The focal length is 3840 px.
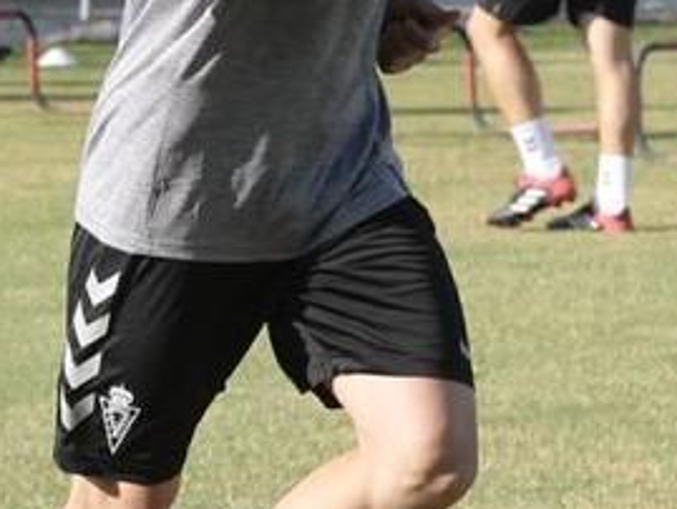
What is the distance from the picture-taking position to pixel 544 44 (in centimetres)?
2420

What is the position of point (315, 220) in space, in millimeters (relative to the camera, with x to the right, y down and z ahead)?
(-34, -51, 5750)

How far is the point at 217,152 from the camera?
222 inches

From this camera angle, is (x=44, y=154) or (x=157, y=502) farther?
(x=44, y=154)

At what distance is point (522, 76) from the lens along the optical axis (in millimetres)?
13677

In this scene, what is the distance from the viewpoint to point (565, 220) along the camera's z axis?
13684mm

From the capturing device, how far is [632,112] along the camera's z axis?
44.2 feet

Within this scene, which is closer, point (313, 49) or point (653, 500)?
point (313, 49)

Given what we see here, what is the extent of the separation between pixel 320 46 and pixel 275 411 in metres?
4.21

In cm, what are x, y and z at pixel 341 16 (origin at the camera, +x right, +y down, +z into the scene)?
(0, -35, 567)

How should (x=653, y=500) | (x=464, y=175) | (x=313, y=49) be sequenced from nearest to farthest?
(x=313, y=49)
(x=653, y=500)
(x=464, y=175)

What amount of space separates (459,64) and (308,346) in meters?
16.2

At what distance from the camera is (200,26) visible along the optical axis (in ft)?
18.3

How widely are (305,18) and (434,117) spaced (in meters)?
12.9

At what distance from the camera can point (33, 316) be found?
11.6m

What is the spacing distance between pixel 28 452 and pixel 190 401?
3459 millimetres

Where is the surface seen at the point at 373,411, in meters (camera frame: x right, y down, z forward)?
(0.05, 0.23, 5.74)

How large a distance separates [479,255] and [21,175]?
11.0 feet

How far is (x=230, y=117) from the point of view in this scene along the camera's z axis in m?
5.64

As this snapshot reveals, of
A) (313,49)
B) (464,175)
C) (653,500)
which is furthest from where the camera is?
(464,175)

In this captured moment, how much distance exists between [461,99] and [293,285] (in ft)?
45.1

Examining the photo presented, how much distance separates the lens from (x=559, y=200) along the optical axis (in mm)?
13776
